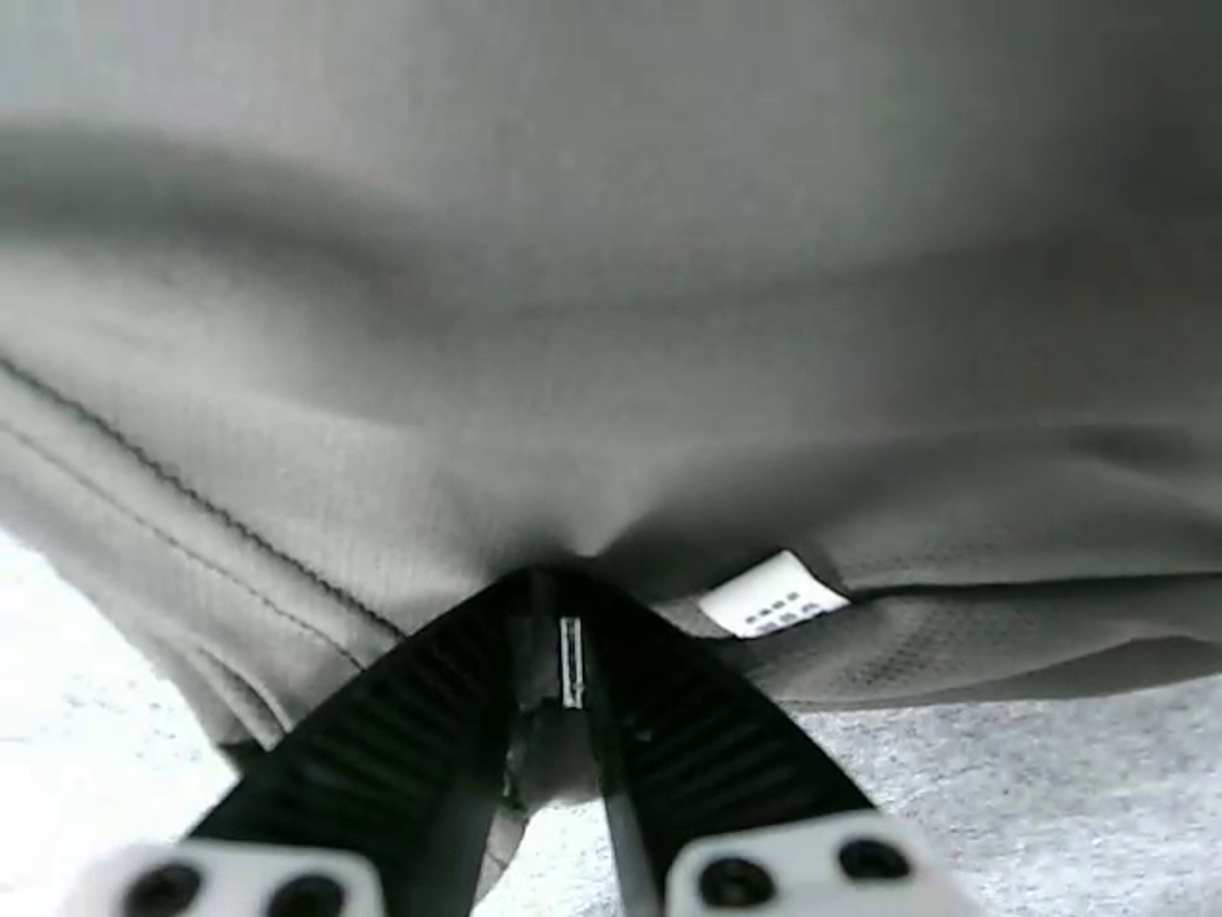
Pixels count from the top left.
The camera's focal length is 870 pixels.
Jaw opening for the small white label? Give it in meters. No need to be exact. Approx. 0.02 m.
distance camera the small white label
Give it in meters. No need to be exact. Approx. 0.15 m.
